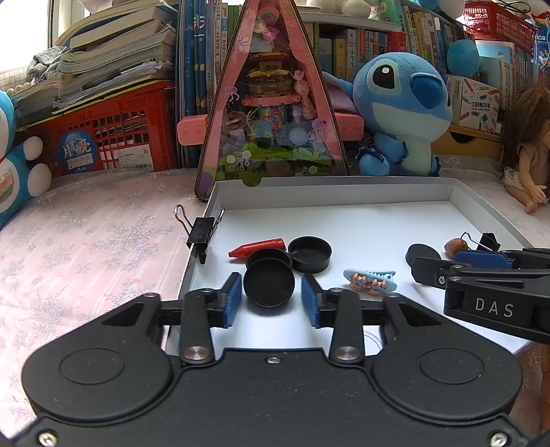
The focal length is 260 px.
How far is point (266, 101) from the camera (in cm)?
26.0
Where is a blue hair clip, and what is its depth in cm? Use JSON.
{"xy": [370, 277], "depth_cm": 16.2}
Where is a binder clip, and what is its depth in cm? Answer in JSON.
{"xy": [201, 229], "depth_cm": 18.1}
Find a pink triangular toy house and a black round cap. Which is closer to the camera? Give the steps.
Pink triangular toy house: pixel (272, 103), depth ≈ 26.1 cm
Black round cap: pixel (269, 282), depth ≈ 16.4 cm
Comparison: 16.4 < 26.1
Answer: black round cap
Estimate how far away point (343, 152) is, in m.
0.277
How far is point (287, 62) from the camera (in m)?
0.233
